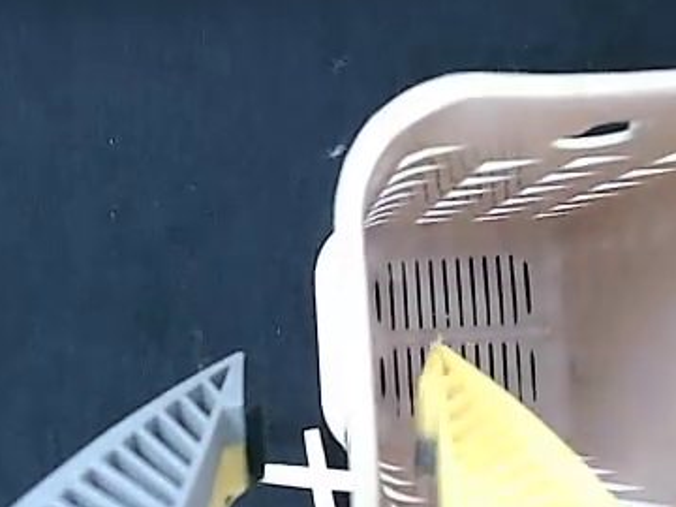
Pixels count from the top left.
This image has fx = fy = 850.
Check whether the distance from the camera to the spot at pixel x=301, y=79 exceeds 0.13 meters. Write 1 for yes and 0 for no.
1
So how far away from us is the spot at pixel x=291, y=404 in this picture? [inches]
11.9 inches
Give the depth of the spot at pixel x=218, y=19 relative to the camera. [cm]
32.6 centimeters
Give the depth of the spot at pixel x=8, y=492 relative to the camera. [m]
0.302 meters
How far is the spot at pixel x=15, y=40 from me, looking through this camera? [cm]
32.8 centimeters
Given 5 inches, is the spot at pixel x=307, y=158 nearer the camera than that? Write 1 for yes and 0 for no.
0
